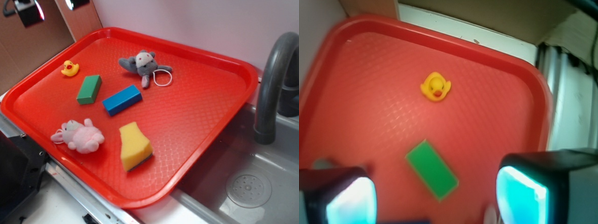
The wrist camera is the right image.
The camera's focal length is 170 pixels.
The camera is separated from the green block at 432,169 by 19 cm.
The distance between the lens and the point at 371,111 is 19 cm.
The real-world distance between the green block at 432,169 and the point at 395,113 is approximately 8 cm.
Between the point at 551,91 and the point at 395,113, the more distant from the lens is the point at 551,91.
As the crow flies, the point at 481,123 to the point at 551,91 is 11 cm.
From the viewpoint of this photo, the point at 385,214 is 18 cm away.
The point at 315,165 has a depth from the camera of 18 cm.
